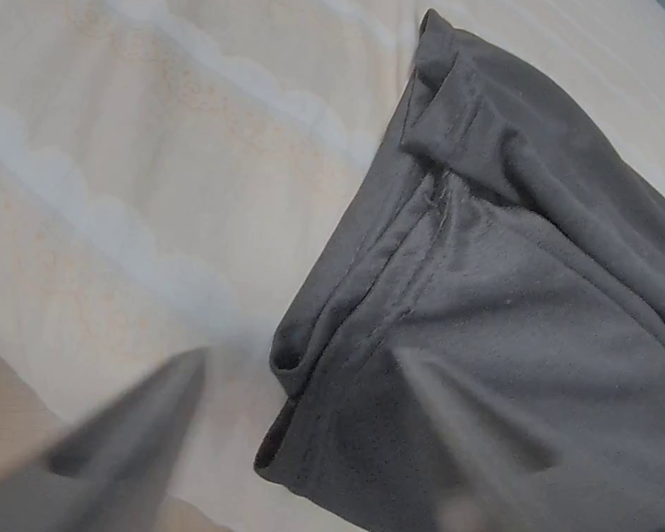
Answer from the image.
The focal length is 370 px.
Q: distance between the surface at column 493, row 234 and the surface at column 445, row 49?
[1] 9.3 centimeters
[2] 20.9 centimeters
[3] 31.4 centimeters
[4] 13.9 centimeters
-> 1
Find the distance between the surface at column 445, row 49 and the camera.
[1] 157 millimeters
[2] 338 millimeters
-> 1
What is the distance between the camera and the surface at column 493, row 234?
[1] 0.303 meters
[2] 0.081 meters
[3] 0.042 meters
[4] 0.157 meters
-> 4
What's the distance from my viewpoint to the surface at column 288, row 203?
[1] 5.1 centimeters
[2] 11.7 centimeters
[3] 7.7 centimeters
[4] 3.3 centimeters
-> 2
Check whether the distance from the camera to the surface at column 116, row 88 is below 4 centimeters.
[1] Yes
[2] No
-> 2
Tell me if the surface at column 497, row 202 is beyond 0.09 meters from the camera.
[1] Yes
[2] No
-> 1
